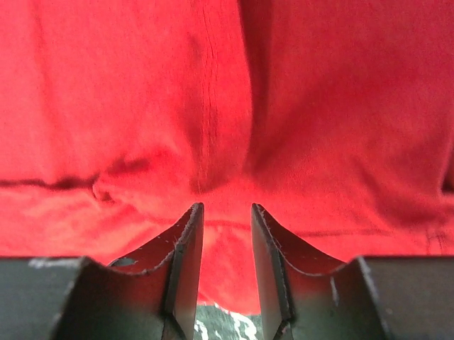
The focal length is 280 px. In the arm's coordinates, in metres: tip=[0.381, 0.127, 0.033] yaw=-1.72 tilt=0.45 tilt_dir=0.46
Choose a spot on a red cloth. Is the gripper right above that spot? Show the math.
Red cloth: pixel (306, 109)
Where the gripper would land: (234, 192)
Offset right in the image ≈ 0.036 m
Offset up in the image ≈ 0.051 m
Image right, in the arm's axes = (cos(yaw), sin(yaw)) = (cos(-1.72), sin(-1.72)) = (-0.149, -0.989)
Image up, in the arm's axes = (-sin(yaw), cos(yaw)) = (0.989, -0.149)
Move = offset right × image right + offset up × image up = 0.036 × (-0.149, -0.989) + 0.051 × (0.989, -0.149) = (0.045, -0.043) m
Target = tip + move = (0.381, 0.127) + (0.045, -0.043) = (0.426, 0.084) m
Length of the move = √(0.045² + (-0.043)²) = 0.062 m
Lined up (within 0.02 m)? 0.062 ≥ 0.02, so no
